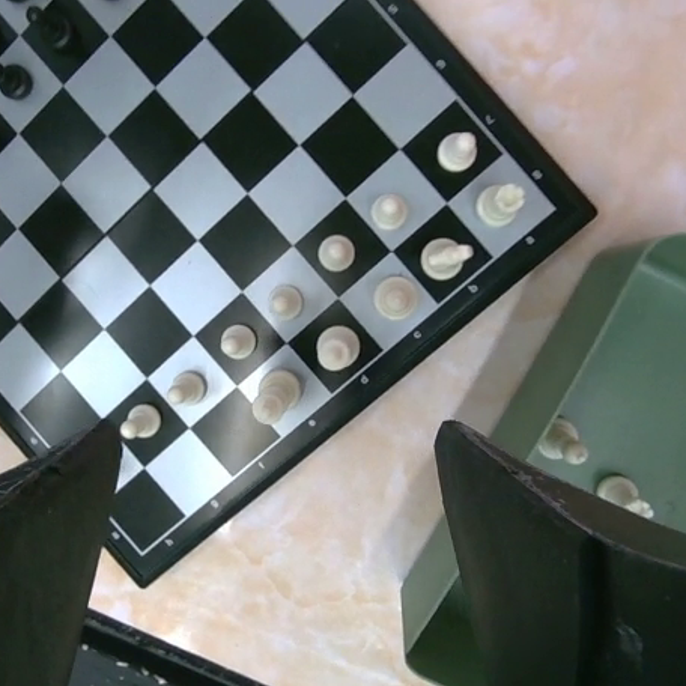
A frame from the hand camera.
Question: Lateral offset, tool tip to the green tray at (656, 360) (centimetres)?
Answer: right 17.1 centimetres

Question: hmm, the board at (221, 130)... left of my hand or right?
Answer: left

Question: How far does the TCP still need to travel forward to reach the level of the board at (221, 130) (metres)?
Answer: about 0.168 metres

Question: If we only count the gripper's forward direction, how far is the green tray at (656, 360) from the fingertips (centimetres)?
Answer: about 9.0 centimetres

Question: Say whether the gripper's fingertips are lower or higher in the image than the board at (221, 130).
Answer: lower

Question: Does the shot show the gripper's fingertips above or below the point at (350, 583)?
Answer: above

